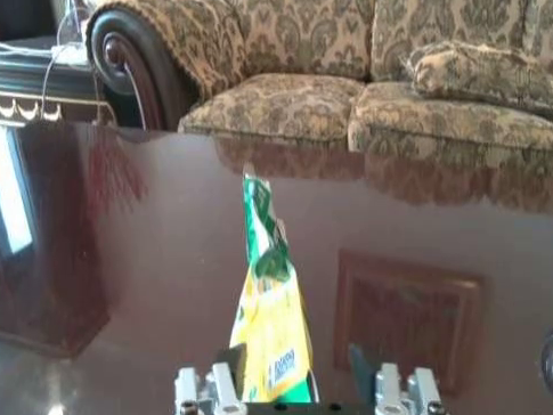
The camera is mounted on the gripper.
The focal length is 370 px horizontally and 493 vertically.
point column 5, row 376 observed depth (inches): 11.1
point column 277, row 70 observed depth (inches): 62.8
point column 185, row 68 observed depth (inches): 47.2
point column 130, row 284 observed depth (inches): 14.8
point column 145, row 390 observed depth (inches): 10.7
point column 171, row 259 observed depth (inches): 16.1
